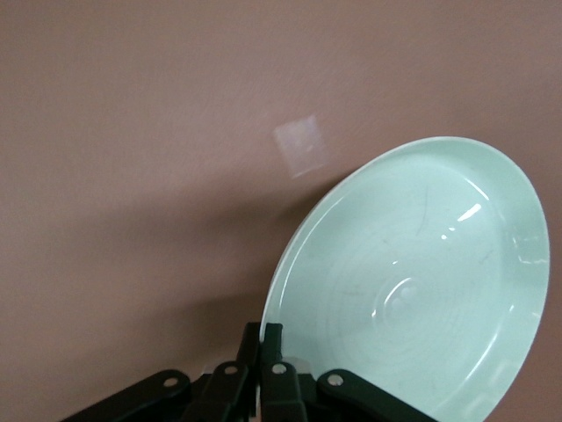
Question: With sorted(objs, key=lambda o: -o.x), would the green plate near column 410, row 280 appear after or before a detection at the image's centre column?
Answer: Before

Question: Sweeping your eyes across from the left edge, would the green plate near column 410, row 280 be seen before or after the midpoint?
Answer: After

